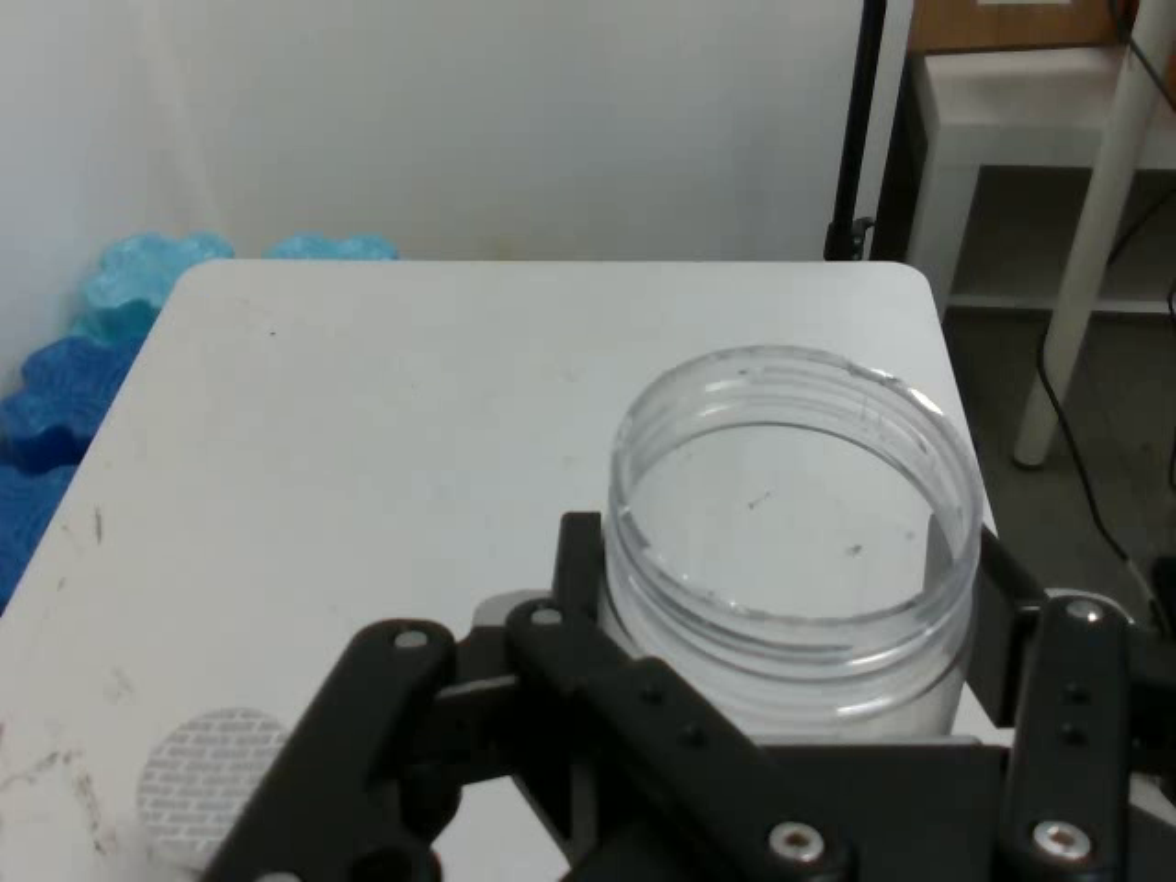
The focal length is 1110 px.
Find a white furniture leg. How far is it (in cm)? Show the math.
Location: (949, 184)
Opposite edges: (914, 226), (964, 237)
Span in pixels = √((964 - 914)² + (237 - 226)²) = 51 px
Real span ≈ 6.1 cm
Depth = focal length × real span / span in pixels = 1110 × 6.1 / 51 = 132.8 cm
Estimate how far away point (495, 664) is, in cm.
14.8
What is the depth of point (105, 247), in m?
1.071
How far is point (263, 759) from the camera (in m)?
0.460
